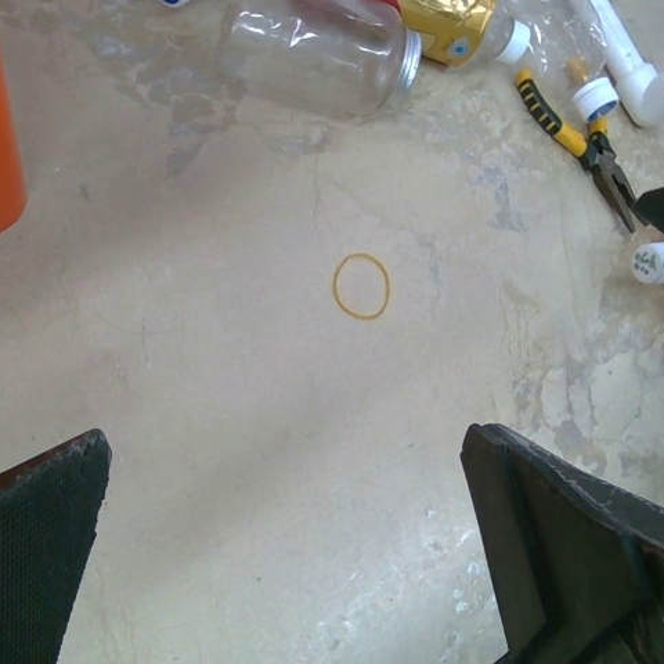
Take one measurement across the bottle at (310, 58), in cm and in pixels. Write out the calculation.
Physical span ≈ 13.8 cm
Opposite edges: (219, 58), (419, 58)
Apparent span = 419 - 219 = 200 px
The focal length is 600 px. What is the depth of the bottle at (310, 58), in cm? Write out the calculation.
Depth = focal length · physical span / apparent span = 600 · 13.8 / 200 = 41.4 cm
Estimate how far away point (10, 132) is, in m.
0.283
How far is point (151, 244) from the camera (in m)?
0.368
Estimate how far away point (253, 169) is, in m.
0.404
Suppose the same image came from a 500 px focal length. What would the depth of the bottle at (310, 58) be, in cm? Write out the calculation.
Depth = focal length · physical span / apparent span = 500 · 13.8 / 200 = 34.5 cm
